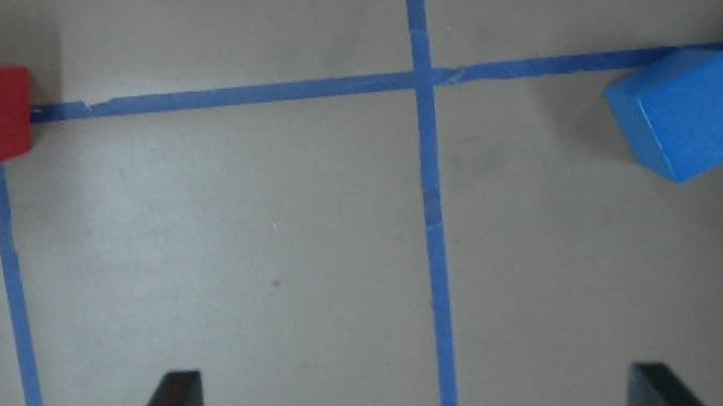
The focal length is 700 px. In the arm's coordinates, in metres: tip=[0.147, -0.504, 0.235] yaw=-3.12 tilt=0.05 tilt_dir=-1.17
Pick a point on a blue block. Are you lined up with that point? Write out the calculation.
Blue block: at (684, 115)
Going straight down, the gripper lands at: (390, 206)
Error right in the image ≈ 0.141 m
Error up in the image ≈ 0.050 m
Image right, in the arm's axes = (cos(yaw), sin(yaw)) = (cos(-3.12), sin(-3.12)) = (-1.000, -0.022)
Image up, in the arm's axes = (-sin(yaw), cos(yaw)) = (0.022, -1.000)
Move = error right × image right + error up × image up = 0.141 × (-1.000, -0.022) + 0.050 × (0.022, -1.000) = (-0.140, -0.053) m
New position = tip + move = (0.147, -0.504) + (-0.140, -0.053) = (0.007, -0.557) m
Distance to move = √((-0.140)² + (-0.053)²) = 0.150 m
Lined up (within 0.02 m)? 0.150 ≥ 0.02, so no
